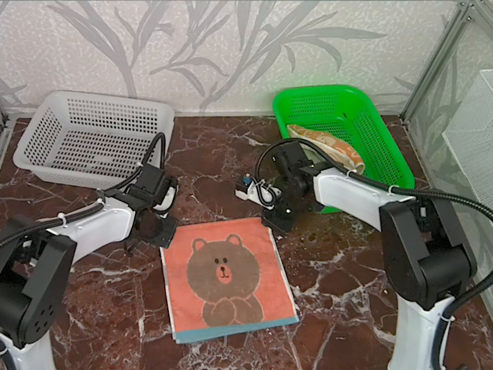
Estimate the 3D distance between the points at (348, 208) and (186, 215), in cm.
44.4
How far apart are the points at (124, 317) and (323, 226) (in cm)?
49.7
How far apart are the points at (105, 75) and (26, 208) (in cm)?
40.7
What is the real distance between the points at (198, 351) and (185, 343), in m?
0.029
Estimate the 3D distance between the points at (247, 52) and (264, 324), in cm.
66.7
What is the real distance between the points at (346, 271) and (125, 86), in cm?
74.1
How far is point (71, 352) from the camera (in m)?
0.834
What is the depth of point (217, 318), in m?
0.870
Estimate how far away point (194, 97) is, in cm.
123.9
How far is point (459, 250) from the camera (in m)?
0.551
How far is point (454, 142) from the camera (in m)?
0.915
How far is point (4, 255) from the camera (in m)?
0.508
